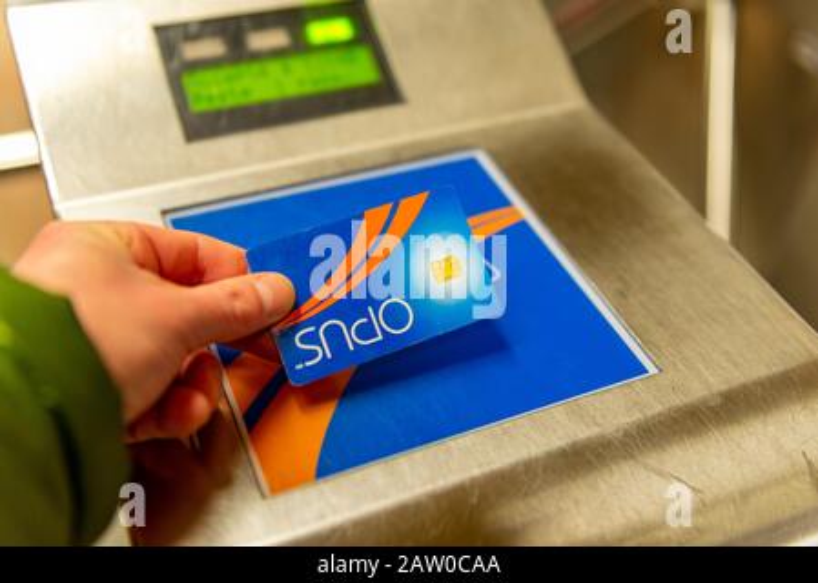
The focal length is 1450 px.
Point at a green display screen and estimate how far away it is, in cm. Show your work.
Pixel: (281, 77)
Endpoints: (184, 92), (378, 62)
Size in the image = √((378 − 184)² + (92 − 62)²) = 196 px
True size ≈ 9.5 cm
Depth = focal length × true size ÷ size in the image = 1450 × 9.5 ÷ 196 = 70.3 cm
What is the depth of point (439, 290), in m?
0.60
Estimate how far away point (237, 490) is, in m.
0.56
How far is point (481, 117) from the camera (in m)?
0.72
